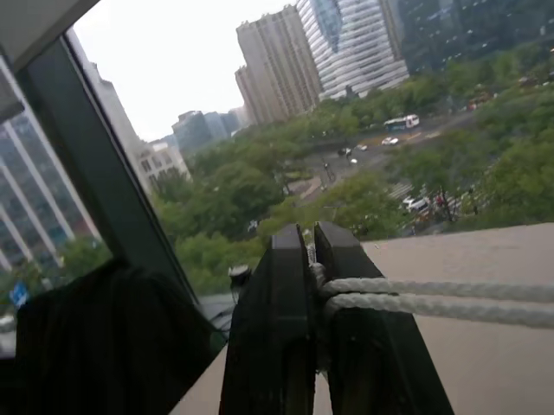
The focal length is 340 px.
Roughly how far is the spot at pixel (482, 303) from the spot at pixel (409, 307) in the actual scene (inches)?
0.8 inches
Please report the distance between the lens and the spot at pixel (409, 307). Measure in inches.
2.4 inches
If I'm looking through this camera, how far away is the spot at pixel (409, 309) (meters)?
0.061 meters
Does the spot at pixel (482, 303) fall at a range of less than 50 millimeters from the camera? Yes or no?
no
